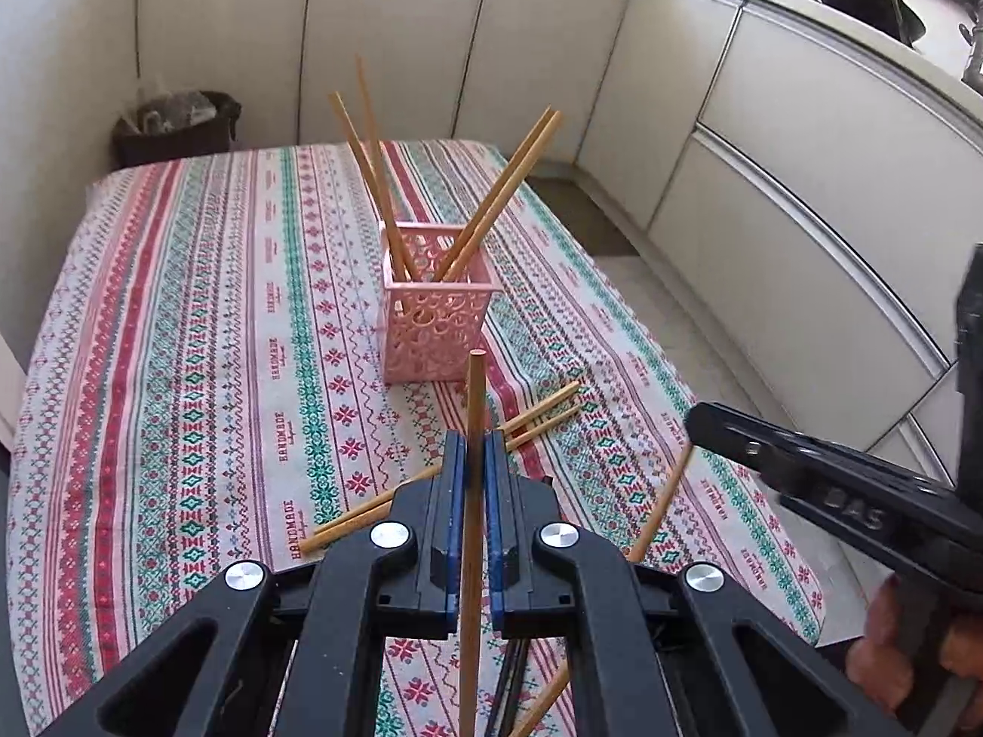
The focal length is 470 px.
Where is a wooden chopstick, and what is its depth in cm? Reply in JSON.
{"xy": [509, 170], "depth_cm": 33.7}
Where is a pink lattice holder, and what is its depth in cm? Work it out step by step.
Position in the image: (430, 326)
Edges: (382, 302), (486, 308)
Size in pixels = √((486 − 382)² + (308 − 302)²) = 104 px
Actual size ≈ 7.2 cm
Depth = focal length × actual size ÷ size in pixels = 470 × 7.2 ÷ 104 = 32.5 cm
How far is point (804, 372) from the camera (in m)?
0.723
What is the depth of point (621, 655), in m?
0.049
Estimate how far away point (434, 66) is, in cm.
99.8
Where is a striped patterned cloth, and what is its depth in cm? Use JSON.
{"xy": [207, 408], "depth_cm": 30.2}
